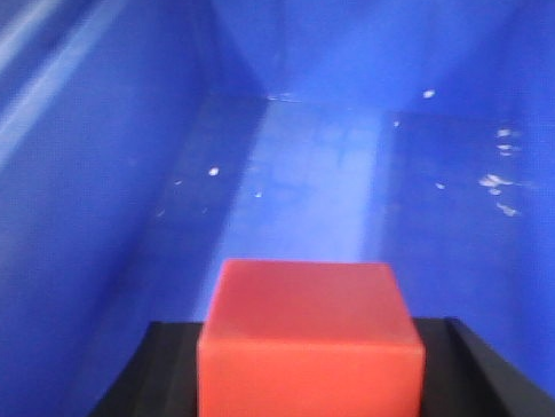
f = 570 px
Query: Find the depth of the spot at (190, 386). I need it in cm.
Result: 8.5cm.
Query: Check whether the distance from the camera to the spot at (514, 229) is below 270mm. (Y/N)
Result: N.
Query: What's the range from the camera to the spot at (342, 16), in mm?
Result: 517mm.
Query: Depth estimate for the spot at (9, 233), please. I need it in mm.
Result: 328mm.
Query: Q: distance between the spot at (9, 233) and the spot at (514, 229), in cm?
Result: 37.2cm.
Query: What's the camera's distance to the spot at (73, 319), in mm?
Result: 399mm.
